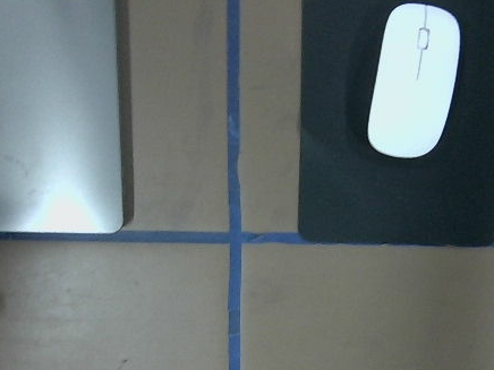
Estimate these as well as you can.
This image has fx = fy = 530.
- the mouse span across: 5.9cm
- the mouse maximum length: 11.2cm
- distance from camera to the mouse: 38.3cm
